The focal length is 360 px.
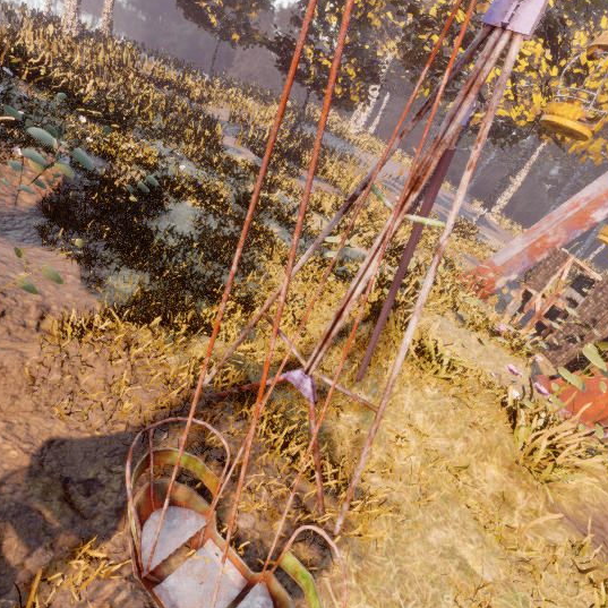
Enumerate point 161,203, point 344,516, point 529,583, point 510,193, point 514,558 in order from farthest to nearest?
point 510,193
point 161,203
point 514,558
point 529,583
point 344,516

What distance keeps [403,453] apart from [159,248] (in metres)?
7.85

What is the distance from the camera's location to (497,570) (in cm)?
570

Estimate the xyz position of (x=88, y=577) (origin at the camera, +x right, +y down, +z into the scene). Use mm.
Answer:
(-2235, 2841, 3722)

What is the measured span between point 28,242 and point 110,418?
18.4 ft

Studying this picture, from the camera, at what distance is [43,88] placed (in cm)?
1338

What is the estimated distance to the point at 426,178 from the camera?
3621 mm

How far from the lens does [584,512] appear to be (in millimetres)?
8138

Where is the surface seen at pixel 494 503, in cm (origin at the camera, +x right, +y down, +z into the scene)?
(357, 375, 693)

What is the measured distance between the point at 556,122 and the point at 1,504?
51.3ft

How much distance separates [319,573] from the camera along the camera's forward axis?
184 inches

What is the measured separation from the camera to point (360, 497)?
5716 millimetres

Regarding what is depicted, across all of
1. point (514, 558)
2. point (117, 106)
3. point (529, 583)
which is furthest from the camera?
point (117, 106)

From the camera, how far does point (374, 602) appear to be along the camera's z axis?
4.58 m

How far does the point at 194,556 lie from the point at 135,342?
354 centimetres

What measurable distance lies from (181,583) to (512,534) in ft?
18.7

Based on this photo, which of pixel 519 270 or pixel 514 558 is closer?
pixel 514 558

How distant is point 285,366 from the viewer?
823 cm

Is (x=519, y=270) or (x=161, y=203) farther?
(x=519, y=270)

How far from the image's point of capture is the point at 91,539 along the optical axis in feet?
12.2

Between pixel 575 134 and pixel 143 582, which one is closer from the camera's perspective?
pixel 143 582

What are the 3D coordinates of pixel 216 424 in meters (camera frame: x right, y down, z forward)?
(-1.37, 1.88, 5.67)

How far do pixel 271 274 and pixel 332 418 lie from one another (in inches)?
207
